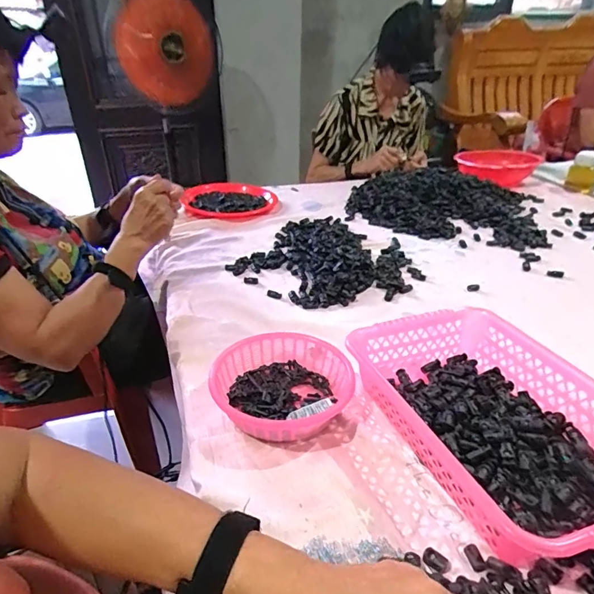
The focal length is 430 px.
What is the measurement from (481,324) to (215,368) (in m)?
0.355

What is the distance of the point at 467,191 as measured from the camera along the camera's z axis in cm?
120.3

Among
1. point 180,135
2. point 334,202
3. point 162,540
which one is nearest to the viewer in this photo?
point 162,540

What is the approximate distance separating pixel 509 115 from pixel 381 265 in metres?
1.994

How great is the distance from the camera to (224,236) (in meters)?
1.012

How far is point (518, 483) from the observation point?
414 mm

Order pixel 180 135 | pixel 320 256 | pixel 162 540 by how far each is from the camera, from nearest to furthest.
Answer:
pixel 162 540
pixel 320 256
pixel 180 135

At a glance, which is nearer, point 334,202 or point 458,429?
point 458,429

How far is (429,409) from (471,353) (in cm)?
14.6

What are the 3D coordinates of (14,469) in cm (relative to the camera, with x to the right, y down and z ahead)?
(-19.0, 11.6, 26.7)

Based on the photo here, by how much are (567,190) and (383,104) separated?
649 mm

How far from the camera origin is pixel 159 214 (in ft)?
2.341

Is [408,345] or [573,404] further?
[408,345]

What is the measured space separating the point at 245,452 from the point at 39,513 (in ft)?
0.757

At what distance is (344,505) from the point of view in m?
0.406

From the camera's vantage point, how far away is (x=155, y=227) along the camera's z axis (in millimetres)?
723

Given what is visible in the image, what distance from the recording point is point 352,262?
2.747ft

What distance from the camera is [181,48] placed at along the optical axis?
1.719 metres

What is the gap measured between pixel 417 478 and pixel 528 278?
572 millimetres

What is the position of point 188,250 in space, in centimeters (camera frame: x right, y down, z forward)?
(-23.8, -9.9, 93.0)

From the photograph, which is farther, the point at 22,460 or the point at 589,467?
the point at 589,467

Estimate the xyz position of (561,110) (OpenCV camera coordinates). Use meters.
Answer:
(1.051, -0.733, 1.866)

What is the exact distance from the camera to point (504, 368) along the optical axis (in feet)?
1.836
